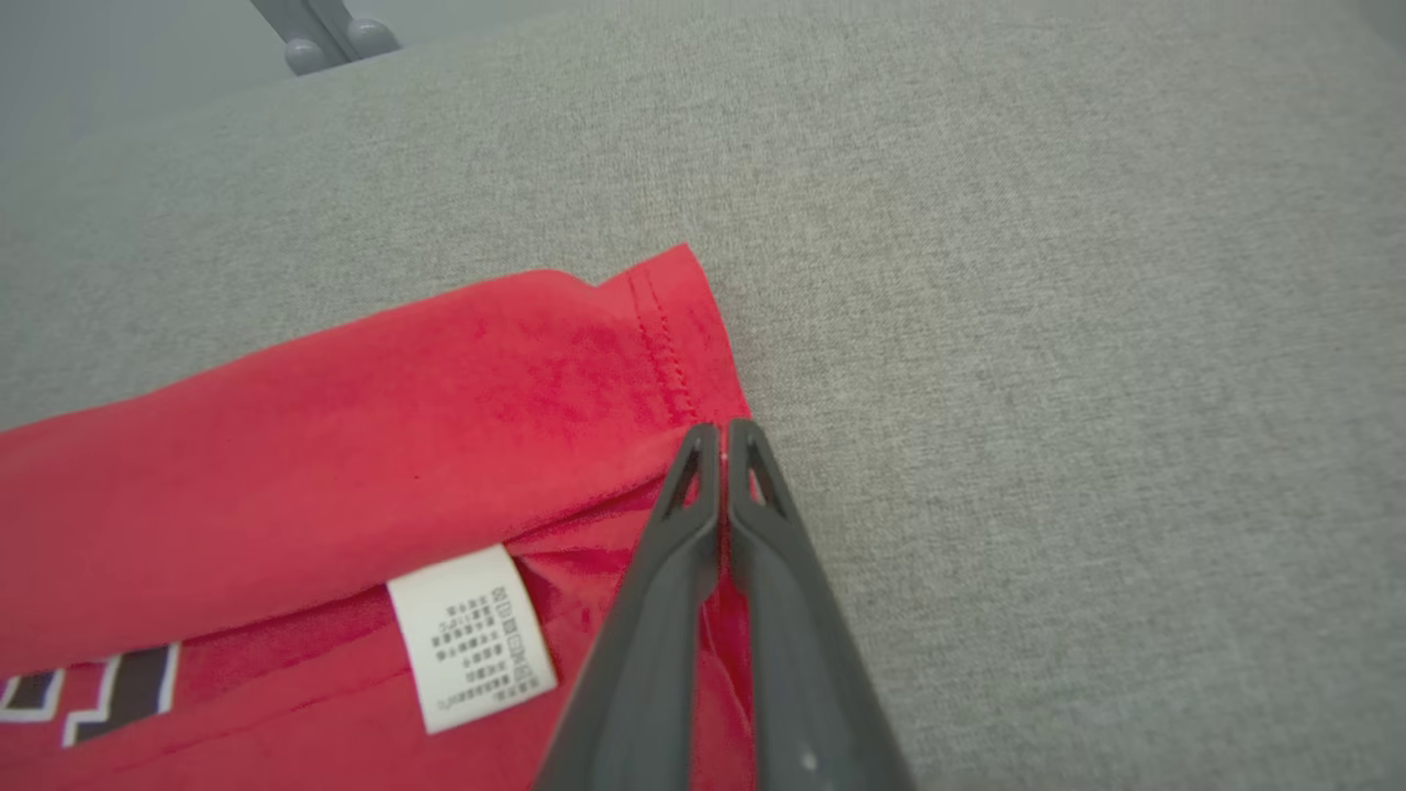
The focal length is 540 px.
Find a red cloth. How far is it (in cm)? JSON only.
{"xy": [461, 424], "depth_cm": 12.2}
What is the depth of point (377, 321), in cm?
13.1
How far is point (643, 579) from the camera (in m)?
0.070
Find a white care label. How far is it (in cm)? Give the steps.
Location: (480, 663)
Edge pixels: (445, 561), (494, 712)
Size in the image = sqrt((494 - 445)**2 + (712 - 561)**2) = 159 px
Real size ~ 3.1 cm
Depth = focal length * real size / size in the image = 540 * 3.1 / 159 = 10.5 cm
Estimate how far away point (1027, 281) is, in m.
0.141
